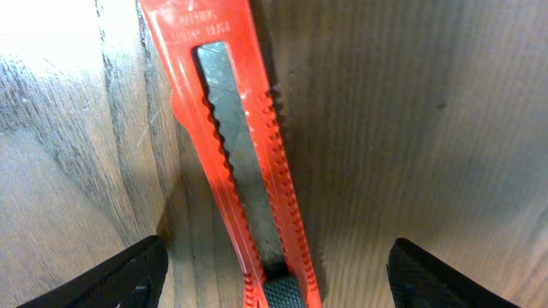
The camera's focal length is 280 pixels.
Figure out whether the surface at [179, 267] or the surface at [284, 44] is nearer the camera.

the surface at [284, 44]

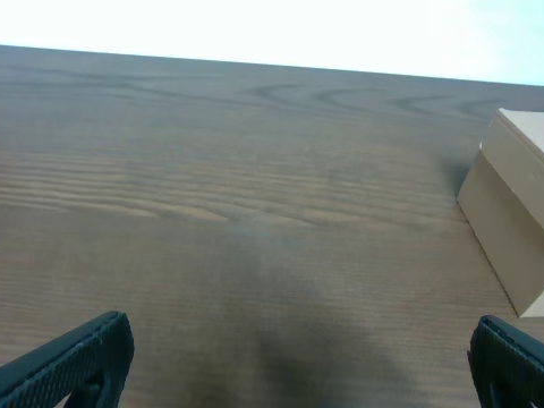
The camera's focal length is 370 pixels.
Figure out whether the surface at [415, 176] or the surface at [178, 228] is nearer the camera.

the surface at [178, 228]

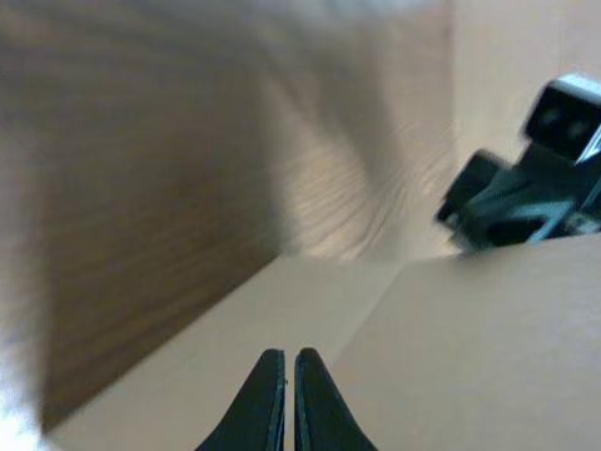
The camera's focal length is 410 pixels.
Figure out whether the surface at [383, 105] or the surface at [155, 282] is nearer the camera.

the surface at [155, 282]

